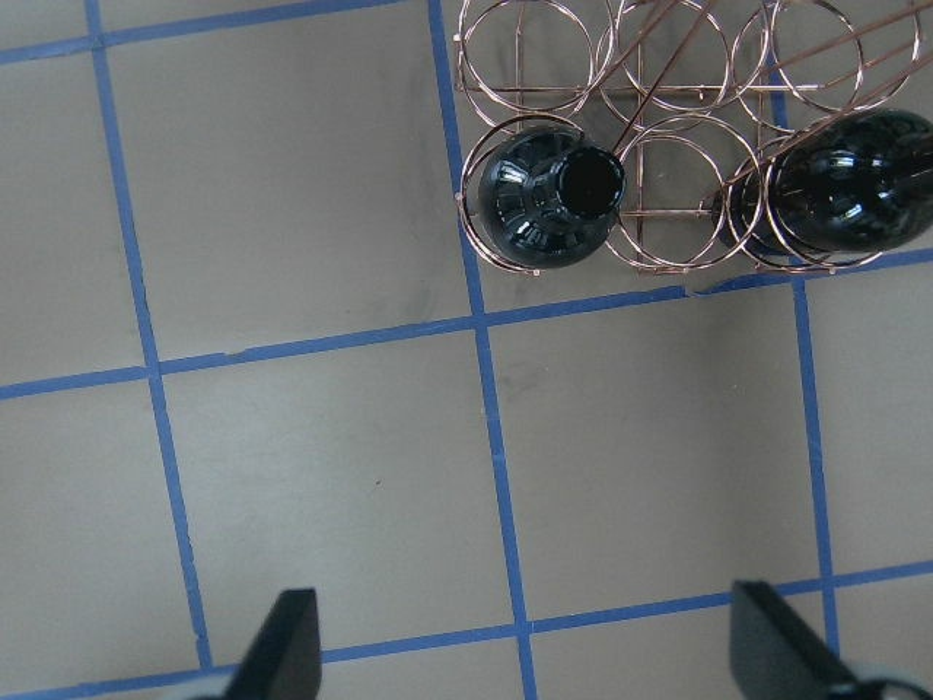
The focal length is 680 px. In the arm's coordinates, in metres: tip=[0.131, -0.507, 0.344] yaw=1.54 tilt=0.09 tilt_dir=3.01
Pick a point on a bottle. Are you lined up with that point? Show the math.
Bottle: at (551, 188)
Spot straight below the gripper: (483, 416)
Gap right in the picture ≈ 0.026 m
Gap up in the picture ≈ 0.120 m
Picture right, in the arm's axes = (cos(yaw), sin(yaw)) = (cos(1.54), sin(1.54)) = (0.031, 1.000)
Picture up, in the arm's axes = (-sin(yaw), cos(yaw)) = (-1.000, 0.031)
Move = gap right · picture right + gap up · picture up = 0.026 · (0.031, 1.000) + 0.120 · (-1.000, 0.031) = (-0.119, 0.030) m
Goal = tip + move = (0.131, -0.507) + (-0.119, 0.030) = (0.012, -0.477) m
Distance to move = √((-0.119)² + 0.030²) = 0.123 m
Lined up (within 0.02 m)? 0.123 ≥ 0.02, so no
